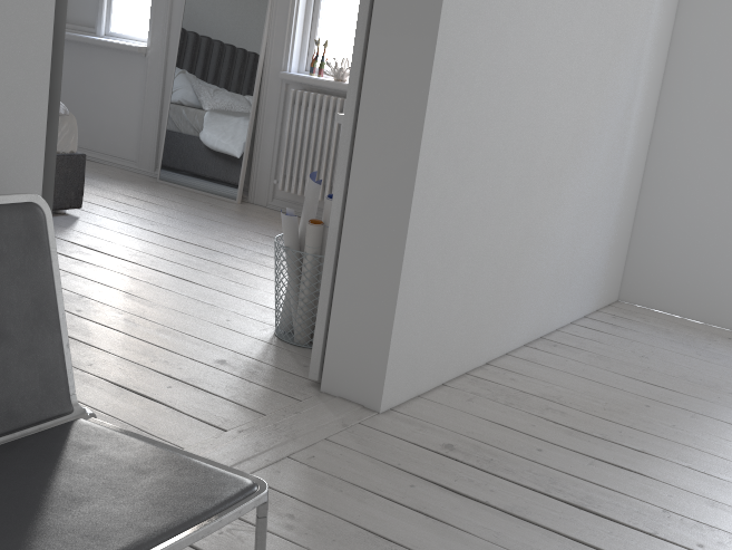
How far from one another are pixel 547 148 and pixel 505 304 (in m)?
0.60

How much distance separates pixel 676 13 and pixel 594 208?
1093 millimetres

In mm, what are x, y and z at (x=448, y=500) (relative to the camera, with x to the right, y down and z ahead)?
(210, 573, 2527)

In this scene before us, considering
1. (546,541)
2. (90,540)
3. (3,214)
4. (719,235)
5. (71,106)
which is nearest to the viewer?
(90,540)

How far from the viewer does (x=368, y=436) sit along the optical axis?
112 inches

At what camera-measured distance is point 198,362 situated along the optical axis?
325 centimetres

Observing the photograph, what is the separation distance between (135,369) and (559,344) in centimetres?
178

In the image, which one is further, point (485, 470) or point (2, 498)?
point (485, 470)

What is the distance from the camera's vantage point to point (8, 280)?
1.53 metres

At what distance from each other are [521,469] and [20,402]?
1602 mm

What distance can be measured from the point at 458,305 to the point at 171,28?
12.2ft

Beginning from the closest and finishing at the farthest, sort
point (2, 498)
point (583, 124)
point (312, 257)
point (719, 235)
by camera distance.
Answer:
point (2, 498) → point (312, 257) → point (583, 124) → point (719, 235)

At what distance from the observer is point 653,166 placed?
475 centimetres

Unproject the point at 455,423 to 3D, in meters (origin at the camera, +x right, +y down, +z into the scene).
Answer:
(0.27, 0.45, 3.03)

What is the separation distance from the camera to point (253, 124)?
237 inches

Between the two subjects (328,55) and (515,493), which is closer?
(515,493)

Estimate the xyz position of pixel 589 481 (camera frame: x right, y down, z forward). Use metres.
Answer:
(0.62, 0.57, 2.76)

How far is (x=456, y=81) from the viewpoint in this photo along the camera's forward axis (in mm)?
2916

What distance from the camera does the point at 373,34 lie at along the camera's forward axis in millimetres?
2864

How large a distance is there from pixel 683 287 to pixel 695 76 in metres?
1.00

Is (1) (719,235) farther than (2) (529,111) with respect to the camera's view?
Yes

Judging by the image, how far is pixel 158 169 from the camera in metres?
6.47

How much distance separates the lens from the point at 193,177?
20.2 feet
